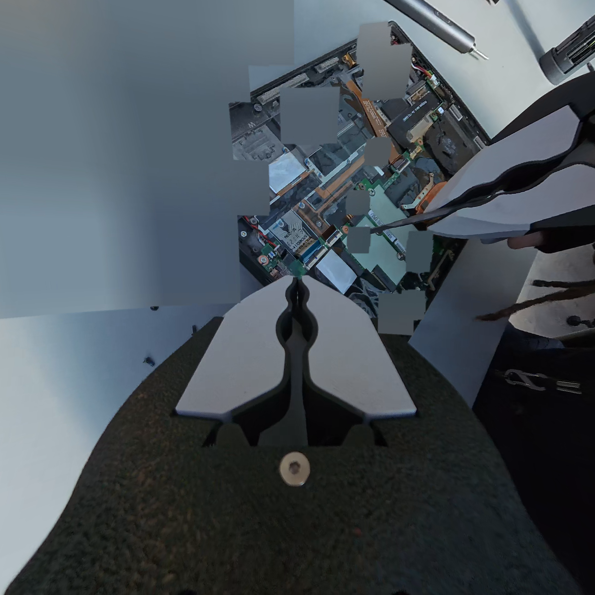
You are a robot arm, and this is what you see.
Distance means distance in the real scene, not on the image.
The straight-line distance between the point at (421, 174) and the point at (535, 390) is 21.6 centimeters.
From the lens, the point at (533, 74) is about 41.0 centimeters away.
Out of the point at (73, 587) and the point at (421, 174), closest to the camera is the point at (73, 587).
